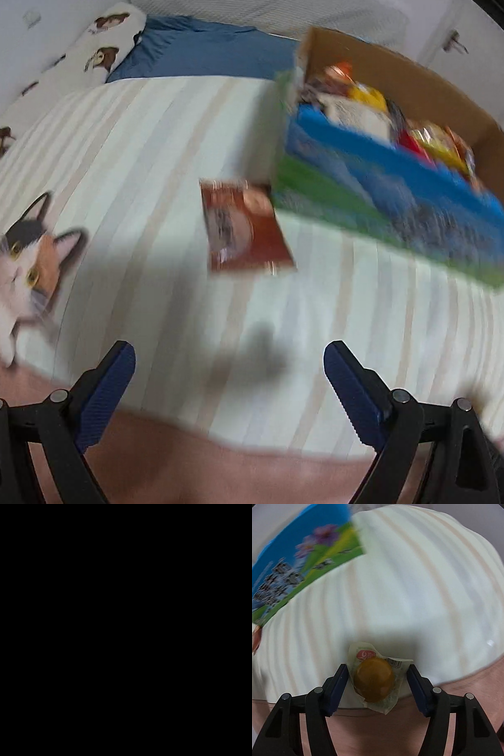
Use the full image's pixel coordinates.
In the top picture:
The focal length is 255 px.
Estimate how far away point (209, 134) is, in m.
0.22
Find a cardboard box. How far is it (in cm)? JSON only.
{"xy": [408, 206], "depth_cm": 15.2}
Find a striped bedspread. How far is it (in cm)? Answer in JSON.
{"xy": [153, 164], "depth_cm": 20.7}
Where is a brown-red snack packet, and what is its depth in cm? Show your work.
Position in the image: (245, 226)
Edge pixels: (206, 229), (277, 221)
Span in the image = sqrt((277 - 206)**2 + (229 - 221)**2) = 71 px
Real span ~ 5.9 cm
Depth = focal length * real span / span in the image = 255 * 5.9 / 71 = 21.2 cm
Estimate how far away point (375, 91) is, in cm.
23.0
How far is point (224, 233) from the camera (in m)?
0.20
